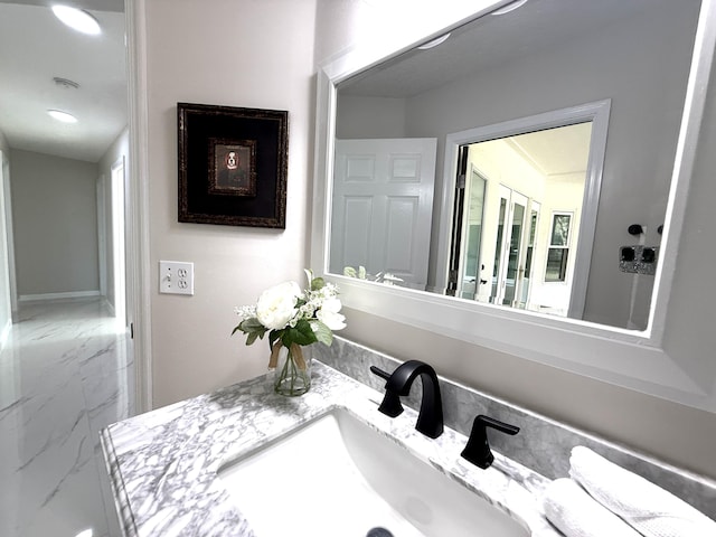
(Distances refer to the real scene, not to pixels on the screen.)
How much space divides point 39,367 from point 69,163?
392 cm

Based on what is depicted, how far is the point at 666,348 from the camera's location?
428mm

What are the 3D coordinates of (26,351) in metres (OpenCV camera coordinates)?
(-3.25, 0.82, 2.80)

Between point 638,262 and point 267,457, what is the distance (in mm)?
787

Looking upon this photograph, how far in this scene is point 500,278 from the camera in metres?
0.66

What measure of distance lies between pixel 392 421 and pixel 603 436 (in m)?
0.39

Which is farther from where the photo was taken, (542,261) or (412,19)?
(412,19)

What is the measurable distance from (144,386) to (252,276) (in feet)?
1.79

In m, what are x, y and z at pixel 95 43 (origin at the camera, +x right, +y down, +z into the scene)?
(-1.64, -1.41, 1.79)

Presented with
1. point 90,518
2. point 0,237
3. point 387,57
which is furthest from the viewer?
point 0,237

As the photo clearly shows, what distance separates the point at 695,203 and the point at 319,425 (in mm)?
807

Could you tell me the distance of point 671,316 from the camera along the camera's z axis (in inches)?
16.9

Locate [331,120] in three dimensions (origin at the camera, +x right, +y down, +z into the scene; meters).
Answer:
(-0.09, -0.49, 0.94)

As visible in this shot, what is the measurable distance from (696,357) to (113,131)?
16.0 feet

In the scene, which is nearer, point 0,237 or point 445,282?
point 445,282

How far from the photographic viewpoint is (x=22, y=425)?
178 cm

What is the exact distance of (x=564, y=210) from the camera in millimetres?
554

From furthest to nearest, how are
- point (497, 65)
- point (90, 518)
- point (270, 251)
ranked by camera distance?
1. point (90, 518)
2. point (270, 251)
3. point (497, 65)

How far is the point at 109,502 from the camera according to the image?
4.17 ft

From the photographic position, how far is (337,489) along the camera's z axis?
646mm

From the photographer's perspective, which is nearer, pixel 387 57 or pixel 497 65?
pixel 497 65

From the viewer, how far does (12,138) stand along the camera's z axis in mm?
3803

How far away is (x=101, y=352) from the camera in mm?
2883
